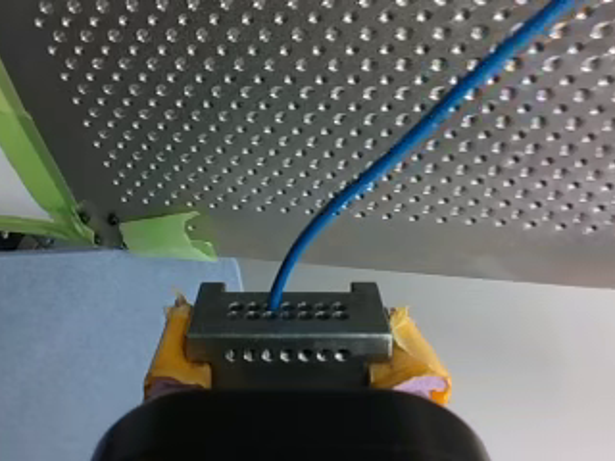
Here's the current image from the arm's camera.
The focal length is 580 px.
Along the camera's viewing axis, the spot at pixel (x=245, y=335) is 4 inches out.
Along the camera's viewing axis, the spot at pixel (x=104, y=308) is 24 inches out.
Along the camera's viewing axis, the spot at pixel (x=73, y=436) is 29 inches out.
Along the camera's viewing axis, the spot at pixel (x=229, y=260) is 21 inches out.
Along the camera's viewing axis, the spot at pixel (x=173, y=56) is 15 inches out.
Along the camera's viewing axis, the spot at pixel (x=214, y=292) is 5 inches out.
